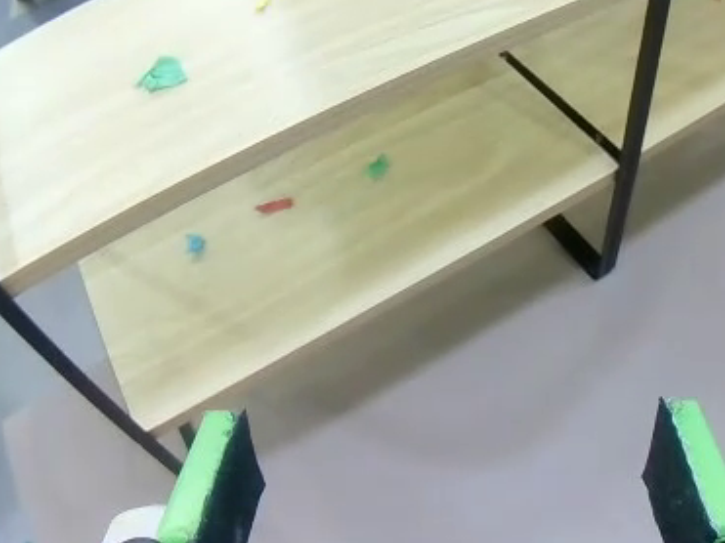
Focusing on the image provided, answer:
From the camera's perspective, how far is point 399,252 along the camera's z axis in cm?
49.7

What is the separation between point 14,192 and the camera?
0.336 meters

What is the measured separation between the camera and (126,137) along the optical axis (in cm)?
34.3

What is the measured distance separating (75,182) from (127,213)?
0.130 ft

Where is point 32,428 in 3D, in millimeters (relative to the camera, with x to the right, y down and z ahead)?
(-330, 157, 644)

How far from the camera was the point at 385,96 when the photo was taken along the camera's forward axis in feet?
1.123

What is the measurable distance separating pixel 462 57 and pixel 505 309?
13.30 inches

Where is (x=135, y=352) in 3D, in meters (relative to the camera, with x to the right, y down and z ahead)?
(-0.161, 0.058, 0.484)

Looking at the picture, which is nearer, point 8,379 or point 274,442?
point 274,442

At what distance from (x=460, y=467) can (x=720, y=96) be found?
38.4 cm

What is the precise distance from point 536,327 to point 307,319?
0.244 m

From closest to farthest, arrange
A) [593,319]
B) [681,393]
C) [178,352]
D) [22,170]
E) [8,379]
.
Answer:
[22,170]
[178,352]
[681,393]
[593,319]
[8,379]

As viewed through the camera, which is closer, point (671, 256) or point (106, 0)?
point (106, 0)

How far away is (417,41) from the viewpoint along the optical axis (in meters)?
0.349

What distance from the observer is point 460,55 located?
0.345 metres

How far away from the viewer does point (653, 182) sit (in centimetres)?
69.4

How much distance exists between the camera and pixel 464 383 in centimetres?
60.8

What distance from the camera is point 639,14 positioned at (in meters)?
0.611

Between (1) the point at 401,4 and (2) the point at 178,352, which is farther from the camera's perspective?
(2) the point at 178,352

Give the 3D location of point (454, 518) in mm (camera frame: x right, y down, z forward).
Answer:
(70, 200, 545)

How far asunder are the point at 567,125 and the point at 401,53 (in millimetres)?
247

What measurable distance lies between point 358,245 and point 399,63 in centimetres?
18.6

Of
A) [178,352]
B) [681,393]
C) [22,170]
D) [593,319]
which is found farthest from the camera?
[593,319]
